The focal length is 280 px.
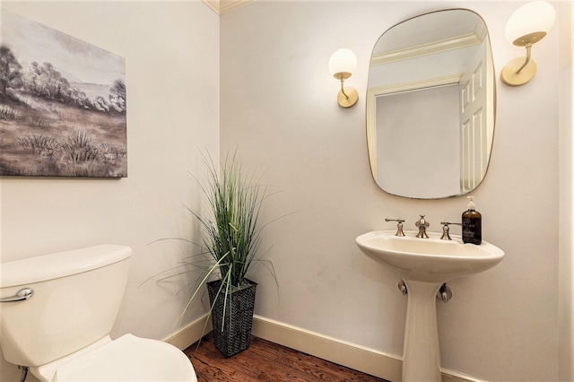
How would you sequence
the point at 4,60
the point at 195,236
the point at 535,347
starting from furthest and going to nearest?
the point at 195,236 > the point at 535,347 > the point at 4,60

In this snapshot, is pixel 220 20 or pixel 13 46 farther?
pixel 220 20

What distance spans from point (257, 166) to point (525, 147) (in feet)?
4.73

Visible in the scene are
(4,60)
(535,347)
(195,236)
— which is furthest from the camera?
(195,236)

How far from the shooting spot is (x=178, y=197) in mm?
1756

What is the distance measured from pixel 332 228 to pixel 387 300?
0.49 metres

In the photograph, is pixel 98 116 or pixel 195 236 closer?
pixel 98 116

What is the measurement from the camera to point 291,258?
1828 mm

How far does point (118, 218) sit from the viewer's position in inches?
55.7

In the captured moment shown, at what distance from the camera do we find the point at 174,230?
1733 mm

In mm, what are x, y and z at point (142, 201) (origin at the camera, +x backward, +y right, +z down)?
(-1528, -790, 56)

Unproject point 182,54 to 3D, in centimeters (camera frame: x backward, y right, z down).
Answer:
(-177, -66, -87)

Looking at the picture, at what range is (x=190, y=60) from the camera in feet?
6.02

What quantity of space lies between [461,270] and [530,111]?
783 millimetres

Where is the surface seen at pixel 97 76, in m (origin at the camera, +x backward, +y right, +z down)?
(-1.30, -0.88, -0.53)

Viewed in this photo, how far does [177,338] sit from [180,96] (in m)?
1.50

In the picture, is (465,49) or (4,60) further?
(465,49)

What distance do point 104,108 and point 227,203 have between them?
857mm

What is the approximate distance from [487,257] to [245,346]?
1.46 meters

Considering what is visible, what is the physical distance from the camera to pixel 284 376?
61.0 inches

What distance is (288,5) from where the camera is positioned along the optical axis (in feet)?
5.92

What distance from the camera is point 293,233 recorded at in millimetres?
1816

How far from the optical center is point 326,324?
1.71 m
